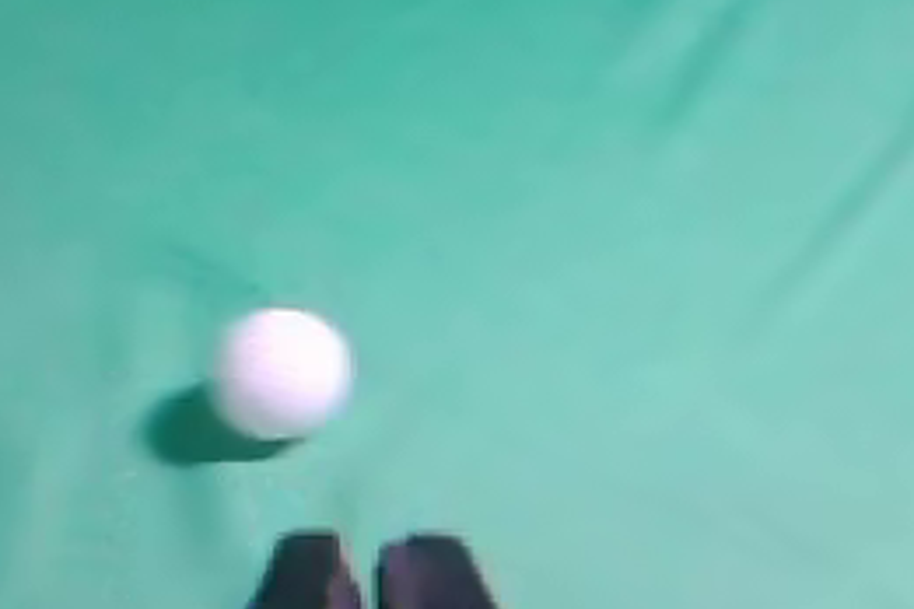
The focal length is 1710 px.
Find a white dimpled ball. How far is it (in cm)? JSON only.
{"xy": [285, 365], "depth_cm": 51.9}
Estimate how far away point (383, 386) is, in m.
0.557
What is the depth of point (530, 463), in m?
0.525
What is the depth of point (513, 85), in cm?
68.3
